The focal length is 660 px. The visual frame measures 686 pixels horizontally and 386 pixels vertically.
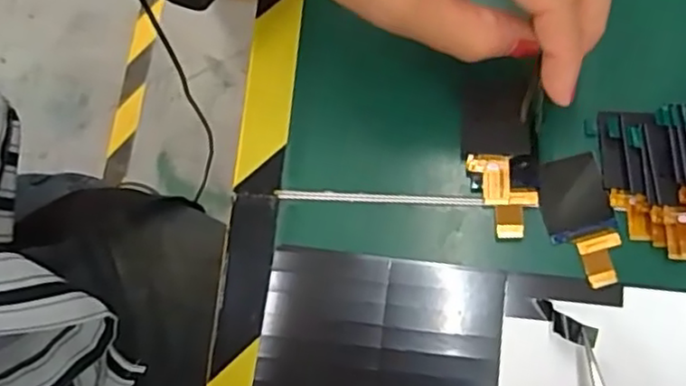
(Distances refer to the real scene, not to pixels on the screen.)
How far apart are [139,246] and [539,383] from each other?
0.315m

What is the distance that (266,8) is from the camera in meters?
0.289

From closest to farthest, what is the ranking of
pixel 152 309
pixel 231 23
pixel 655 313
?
pixel 655 313
pixel 152 309
pixel 231 23

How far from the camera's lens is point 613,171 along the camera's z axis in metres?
0.251

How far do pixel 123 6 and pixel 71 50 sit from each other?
4.39 inches

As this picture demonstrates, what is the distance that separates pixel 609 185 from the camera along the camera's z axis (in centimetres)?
25.1

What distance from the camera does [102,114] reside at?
1.115m

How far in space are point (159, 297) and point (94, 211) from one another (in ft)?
0.230

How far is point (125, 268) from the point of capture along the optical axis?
45.0 centimetres

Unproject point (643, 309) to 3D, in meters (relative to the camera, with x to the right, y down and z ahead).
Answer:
(0.115, 0.045, 0.239)

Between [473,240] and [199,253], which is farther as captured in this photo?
[199,253]

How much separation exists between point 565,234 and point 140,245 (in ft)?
1.042

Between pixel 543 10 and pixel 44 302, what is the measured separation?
0.738 feet

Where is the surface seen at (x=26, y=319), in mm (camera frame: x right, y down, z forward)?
(-122, 49, 280)

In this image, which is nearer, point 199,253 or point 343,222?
point 343,222

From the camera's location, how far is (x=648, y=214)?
240 mm

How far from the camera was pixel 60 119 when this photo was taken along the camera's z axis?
112.1 cm

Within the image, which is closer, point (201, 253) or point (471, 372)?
point (471, 372)

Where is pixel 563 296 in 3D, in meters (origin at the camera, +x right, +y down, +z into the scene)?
(0.085, 0.040, 0.244)

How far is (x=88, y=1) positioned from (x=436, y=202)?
43.10 inches

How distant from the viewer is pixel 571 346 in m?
0.240

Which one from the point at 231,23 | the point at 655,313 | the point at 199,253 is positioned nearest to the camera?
the point at 655,313

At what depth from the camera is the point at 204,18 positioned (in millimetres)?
1122
